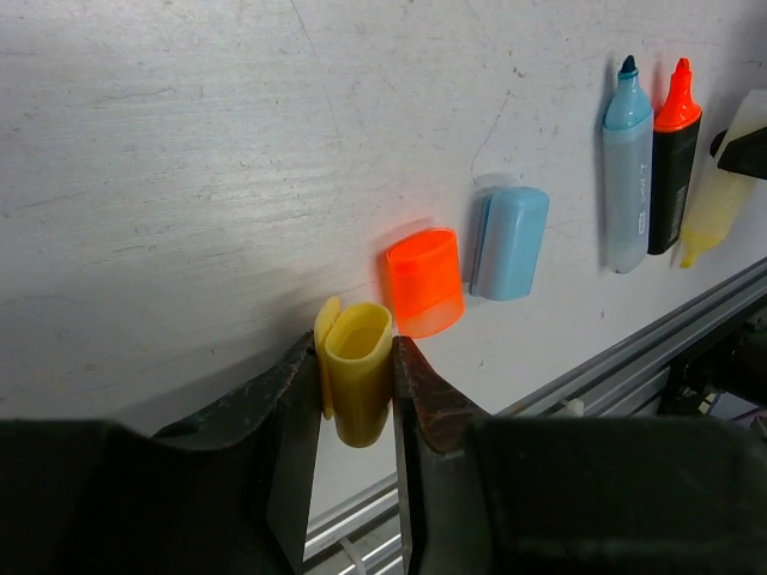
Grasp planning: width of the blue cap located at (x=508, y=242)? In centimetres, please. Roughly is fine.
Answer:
2
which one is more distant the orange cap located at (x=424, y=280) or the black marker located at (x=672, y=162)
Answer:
black marker
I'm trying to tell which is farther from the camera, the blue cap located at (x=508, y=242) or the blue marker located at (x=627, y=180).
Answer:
blue marker
